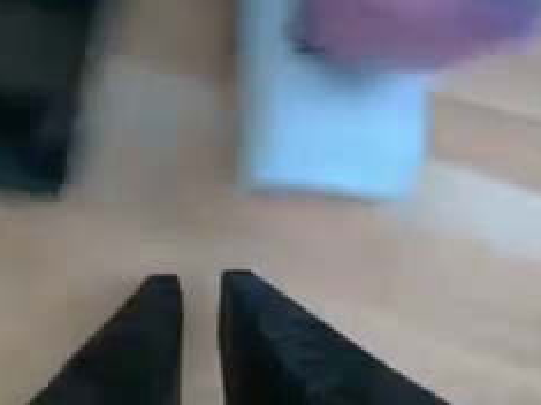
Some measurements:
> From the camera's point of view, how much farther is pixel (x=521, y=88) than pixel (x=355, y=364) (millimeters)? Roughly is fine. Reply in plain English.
by 68 mm
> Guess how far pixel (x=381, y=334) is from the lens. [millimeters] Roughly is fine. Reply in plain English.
I'd say 129 mm.
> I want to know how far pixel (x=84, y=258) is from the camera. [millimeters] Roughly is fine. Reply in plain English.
Looks like 111 mm.
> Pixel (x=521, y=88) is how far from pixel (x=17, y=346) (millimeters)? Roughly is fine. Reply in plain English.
It comes to 100 mm.
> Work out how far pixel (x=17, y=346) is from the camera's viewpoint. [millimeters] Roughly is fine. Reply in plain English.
Roughly 106 mm.
